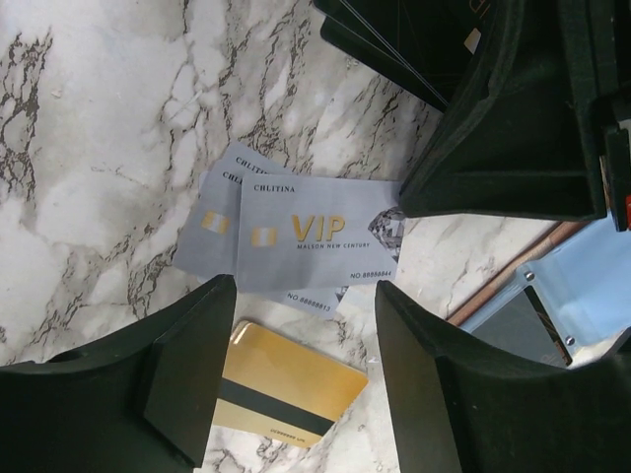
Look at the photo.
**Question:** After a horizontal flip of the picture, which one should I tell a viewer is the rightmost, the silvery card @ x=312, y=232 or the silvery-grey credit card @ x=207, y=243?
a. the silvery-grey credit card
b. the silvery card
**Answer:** a

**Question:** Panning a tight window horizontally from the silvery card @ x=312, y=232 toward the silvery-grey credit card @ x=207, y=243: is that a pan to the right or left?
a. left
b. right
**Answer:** a

